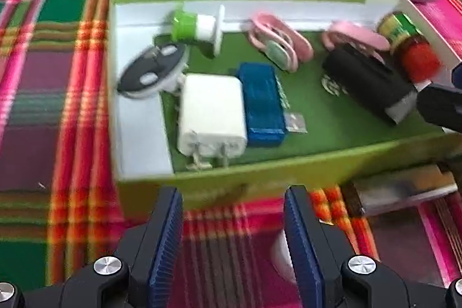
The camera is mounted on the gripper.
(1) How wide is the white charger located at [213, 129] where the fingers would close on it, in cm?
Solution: 3.2 centimetres
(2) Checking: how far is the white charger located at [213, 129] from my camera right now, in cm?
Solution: 17.2 centimetres
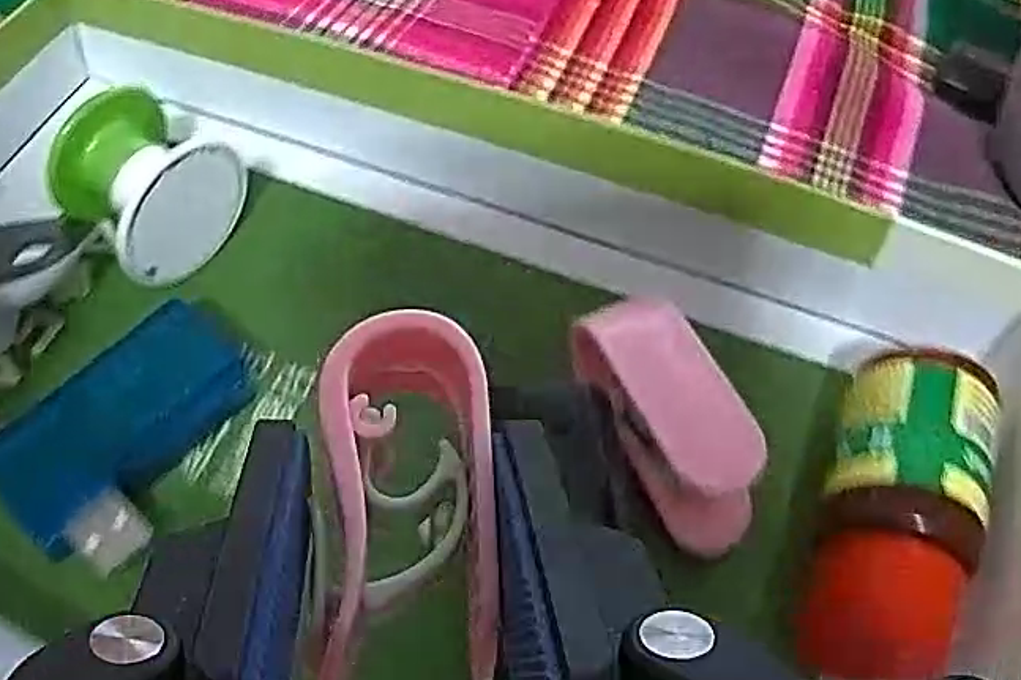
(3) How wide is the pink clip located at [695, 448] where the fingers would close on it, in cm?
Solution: 2.1 centimetres
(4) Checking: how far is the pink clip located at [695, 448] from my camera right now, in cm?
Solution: 15.1 centimetres
